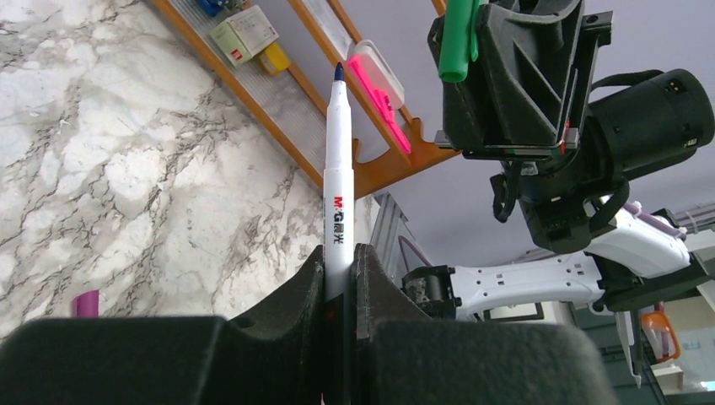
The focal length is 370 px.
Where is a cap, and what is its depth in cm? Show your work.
Position in the image: (458, 38)
Endpoints: (442, 37), (477, 43)
Size in the image = sqrt((477 - 442)^2 + (43 - 37)^2) = 36 px
Real size: about 1.3 cm
Depth = focal length * real size / size in the image = 370 * 1.3 / 36 = 13.4 cm
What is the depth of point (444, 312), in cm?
50.1
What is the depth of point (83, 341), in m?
0.032
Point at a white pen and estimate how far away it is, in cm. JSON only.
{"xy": [336, 169], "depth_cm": 12.0}
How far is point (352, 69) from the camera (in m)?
0.474
